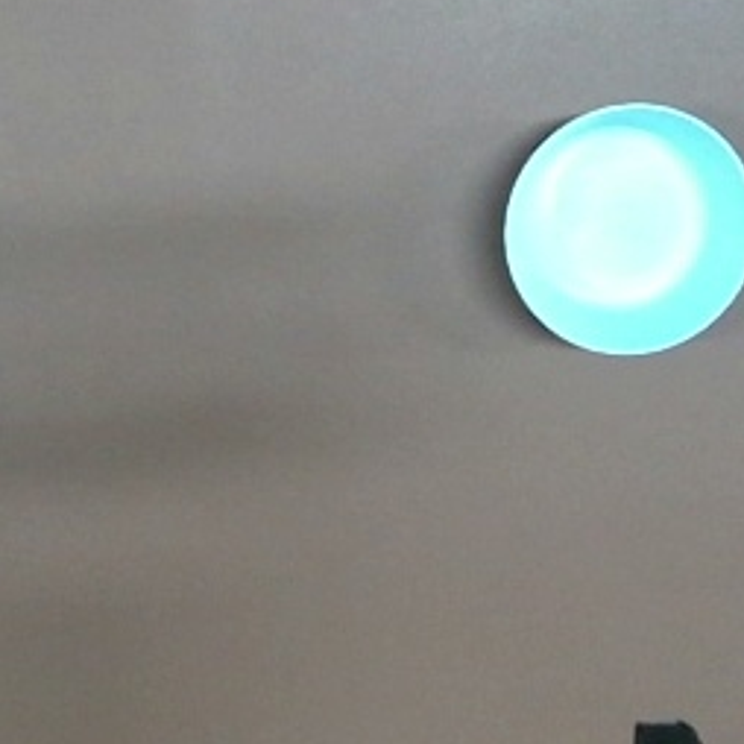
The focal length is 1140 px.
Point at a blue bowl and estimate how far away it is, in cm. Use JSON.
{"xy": [634, 212], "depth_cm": 57.8}
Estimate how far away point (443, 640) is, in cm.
63.7
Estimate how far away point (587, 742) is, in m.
0.650
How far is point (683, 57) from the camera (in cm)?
55.8
